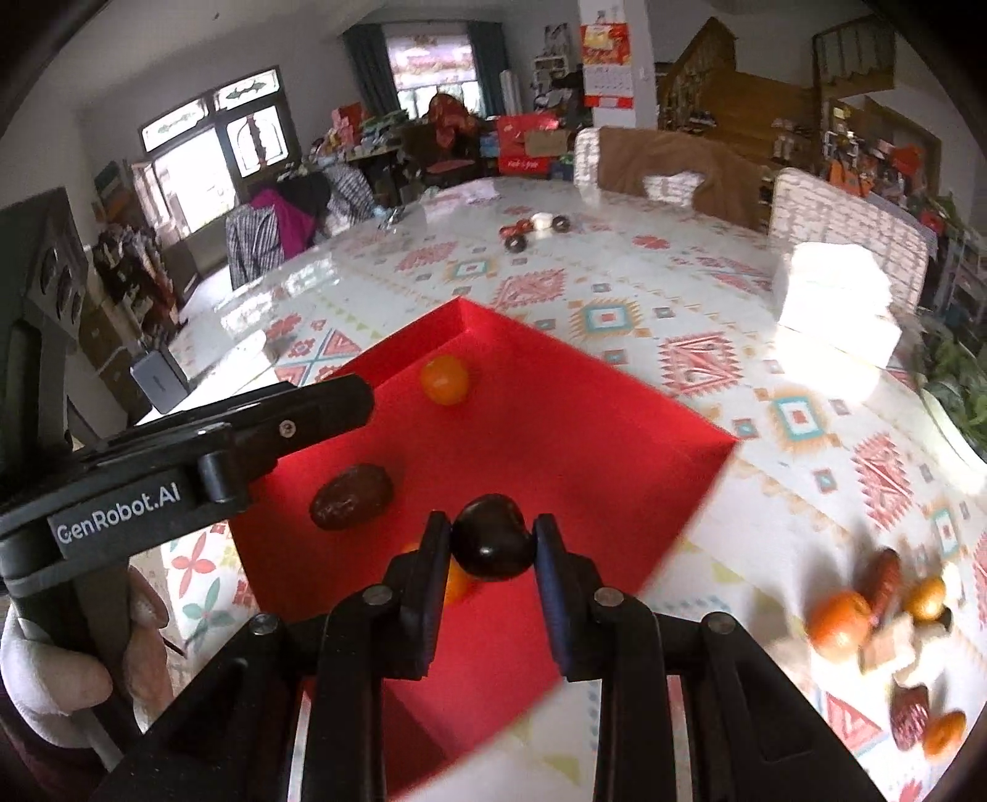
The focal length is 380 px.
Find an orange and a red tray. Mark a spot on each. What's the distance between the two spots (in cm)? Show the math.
Orange: at (443, 380), depth ≈ 24.2 cm
Red tray: at (553, 430), depth ≈ 23.1 cm
Gap across the image ≈ 7.6 cm
Depth gap = 24.2 - 23.1 = 1.1 cm
Straight-line distance = √(gap across the image² + depth gap²) = √(7.6² + 1.1²) = 7.7 cm
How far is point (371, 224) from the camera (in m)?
0.643
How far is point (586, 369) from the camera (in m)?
0.229
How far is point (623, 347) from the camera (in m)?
0.282
